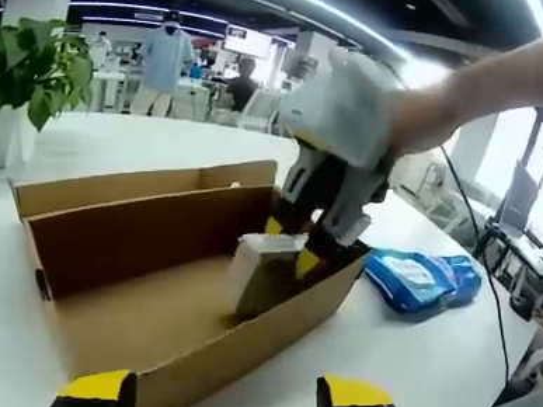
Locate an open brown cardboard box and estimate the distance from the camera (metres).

<171, 298>, 0.27 m

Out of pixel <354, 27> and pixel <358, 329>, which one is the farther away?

pixel <354, 27>

